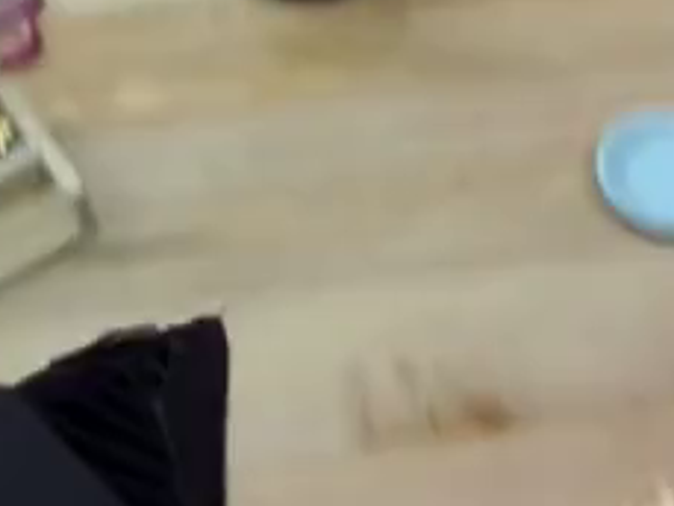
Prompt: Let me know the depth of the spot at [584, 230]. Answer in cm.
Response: Approximately 57.8cm

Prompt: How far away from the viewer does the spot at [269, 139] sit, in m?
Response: Approximately 0.612m

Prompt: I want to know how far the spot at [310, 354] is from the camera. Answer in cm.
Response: Approximately 53.8cm

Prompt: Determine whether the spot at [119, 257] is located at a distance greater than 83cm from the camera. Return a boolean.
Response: False

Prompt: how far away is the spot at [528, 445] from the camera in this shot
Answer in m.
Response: Approximately 0.513m

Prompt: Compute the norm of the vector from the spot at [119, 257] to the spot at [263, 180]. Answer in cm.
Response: Approximately 9.1cm

